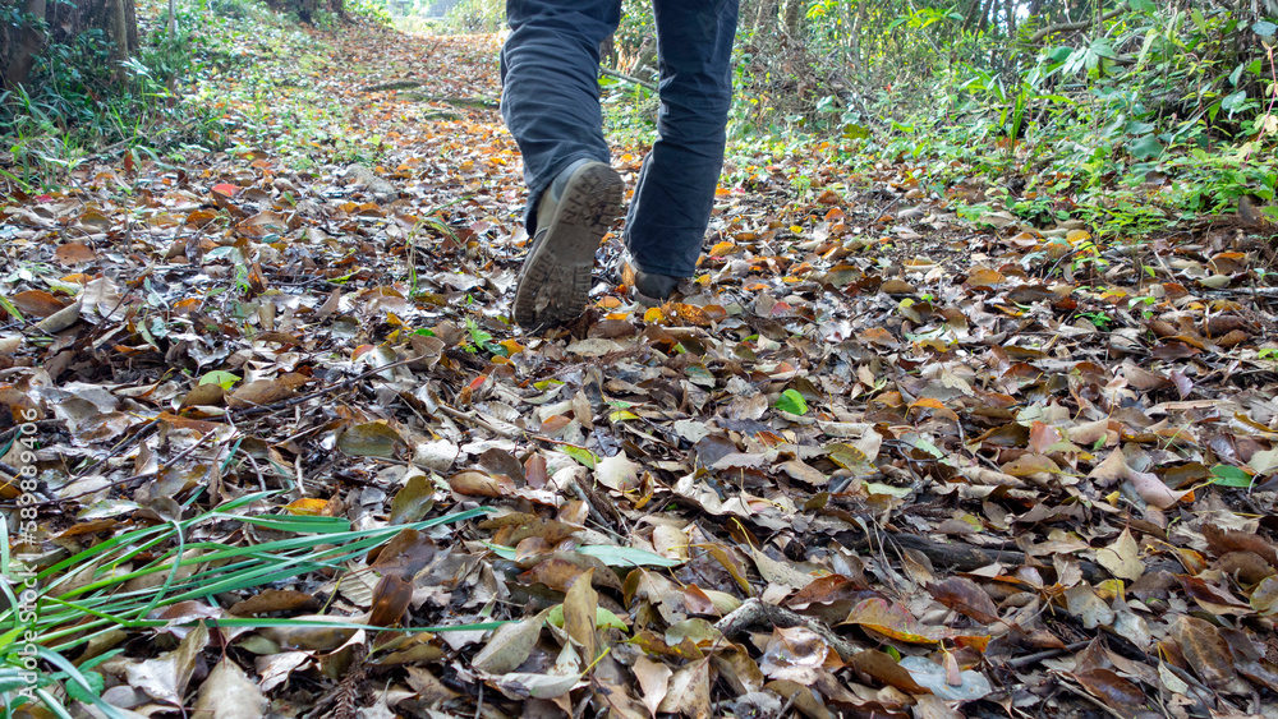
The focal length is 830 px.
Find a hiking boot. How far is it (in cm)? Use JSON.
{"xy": [566, 244], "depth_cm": 123.8}
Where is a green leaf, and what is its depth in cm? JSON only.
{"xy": [626, 556], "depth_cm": 78.8}
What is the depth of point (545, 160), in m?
1.23
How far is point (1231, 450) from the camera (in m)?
1.06
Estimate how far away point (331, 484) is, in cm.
86.6
